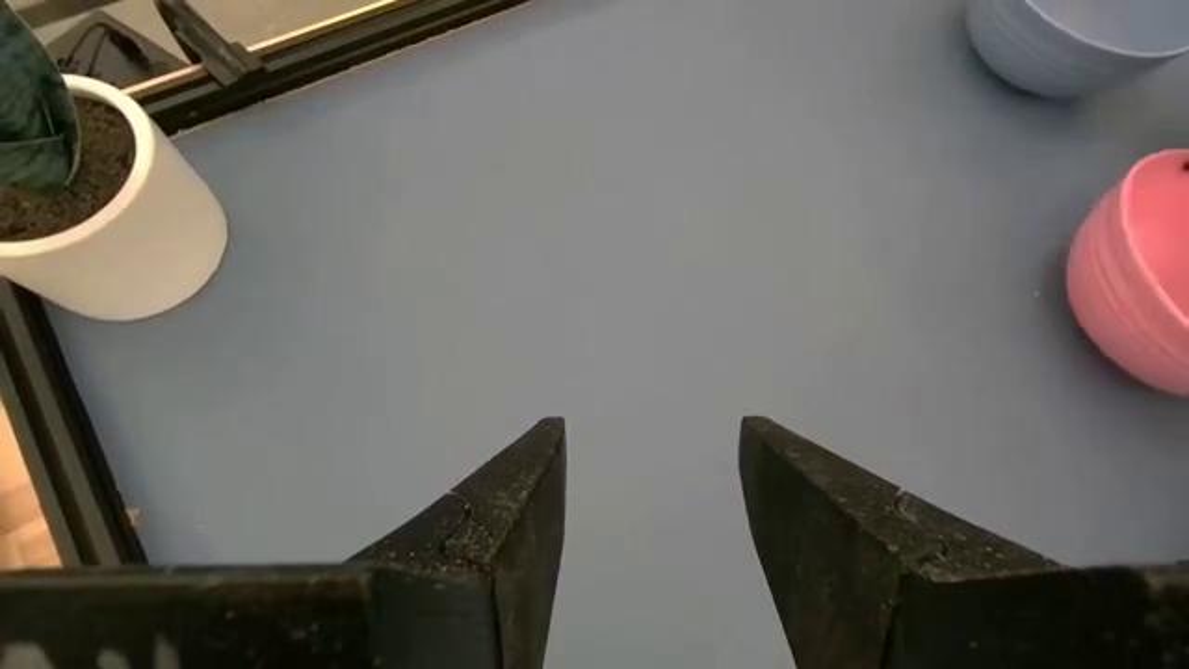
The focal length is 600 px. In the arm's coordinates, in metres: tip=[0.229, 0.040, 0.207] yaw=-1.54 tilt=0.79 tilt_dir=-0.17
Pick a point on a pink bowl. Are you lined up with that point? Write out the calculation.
Pink bowl: at (1128, 253)
Where the gripper would land if lowered straight down: (540, 546)
Error right in the picture: about 0.286 m
Error up in the picture: about 0.135 m
Picture right, in the arm's axes = (cos(yaw), sin(yaw)) = (cos(-1.54), sin(-1.54)) = (0.031, -1.000)
Picture up, in the arm's axes = (-sin(yaw), cos(yaw)) = (1.000, 0.031)
Move = error right * picture right + error up * picture up = 0.286 * (0.031, -1.000) + 0.135 * (1.000, 0.031) = (0.144, -0.282) m
New position = tip + move = (0.229, 0.040) + (0.144, -0.282) = (0.373, -0.242) m
Distance to move = sqrt(0.144^2 + (-0.282)^2) = 0.317 m
Lined up (within 0.02 m)? 0.317 >= 0.02, so no
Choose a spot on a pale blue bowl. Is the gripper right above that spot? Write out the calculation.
Pale blue bowl: at (1067, 47)
Where the gripper would land if lowered straight down: (540, 546)
Error right in the picture: about 0.312 m
Error up in the picture: about 0.293 m
Picture right, in the arm's axes = (cos(yaw), sin(yaw)) = (cos(-1.54), sin(-1.54)) = (0.031, -1.000)
Picture up, in the arm's axes = (-sin(yaw), cos(yaw)) = (1.000, 0.031)
Move = error right * picture right + error up * picture up = 0.312 * (0.031, -1.000) + 0.293 * (1.000, 0.031) = (0.303, -0.303) m
New position = tip + move = (0.229, 0.040) + (0.303, -0.303) = (0.532, -0.263) m
Distance to move = sqrt(0.303^2 + (-0.303)^2) = 0.429 m
Lined up (within 0.02 m)? 0.429 >= 0.02, so no
